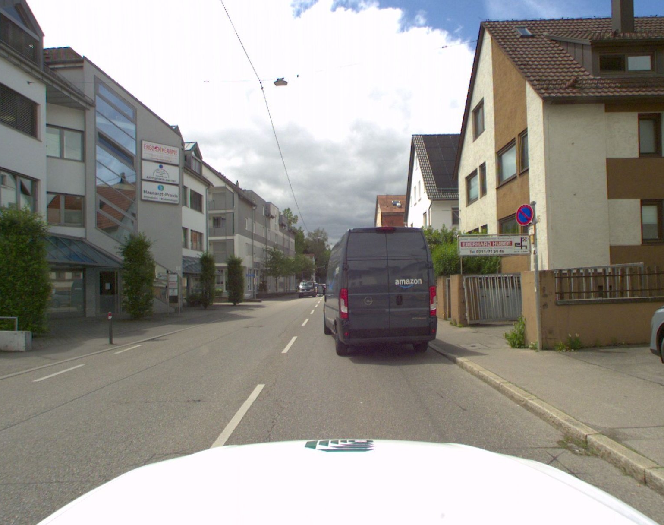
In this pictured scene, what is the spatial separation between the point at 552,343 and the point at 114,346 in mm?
10714

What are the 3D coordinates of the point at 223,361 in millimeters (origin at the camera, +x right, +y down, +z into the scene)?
(-2270, 2043, 8662)

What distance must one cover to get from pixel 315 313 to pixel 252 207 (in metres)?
32.0

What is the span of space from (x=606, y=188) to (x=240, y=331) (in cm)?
1295

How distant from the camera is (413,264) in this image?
8.41m

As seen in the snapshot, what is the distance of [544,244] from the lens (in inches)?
546

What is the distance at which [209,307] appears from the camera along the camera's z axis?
1129 inches

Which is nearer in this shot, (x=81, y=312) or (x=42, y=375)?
(x=42, y=375)

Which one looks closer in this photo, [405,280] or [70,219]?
[405,280]

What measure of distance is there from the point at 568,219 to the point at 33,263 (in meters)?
16.8

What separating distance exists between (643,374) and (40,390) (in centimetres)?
897

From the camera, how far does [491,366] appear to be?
6.81m

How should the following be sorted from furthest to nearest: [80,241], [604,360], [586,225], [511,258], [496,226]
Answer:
[80,241], [496,226], [511,258], [586,225], [604,360]

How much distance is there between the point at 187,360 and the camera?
897 centimetres

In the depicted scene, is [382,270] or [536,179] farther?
[536,179]

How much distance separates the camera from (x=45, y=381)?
716cm

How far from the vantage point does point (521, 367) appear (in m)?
6.63

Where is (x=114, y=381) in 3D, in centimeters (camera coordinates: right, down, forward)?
(-367, 200, 700)

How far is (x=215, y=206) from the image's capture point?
45850mm

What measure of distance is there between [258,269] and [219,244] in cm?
711

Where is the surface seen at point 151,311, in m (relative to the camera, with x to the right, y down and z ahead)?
(-8.46, 2.32, 19.59)

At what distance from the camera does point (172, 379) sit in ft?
23.2

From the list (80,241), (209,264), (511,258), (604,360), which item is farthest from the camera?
(209,264)
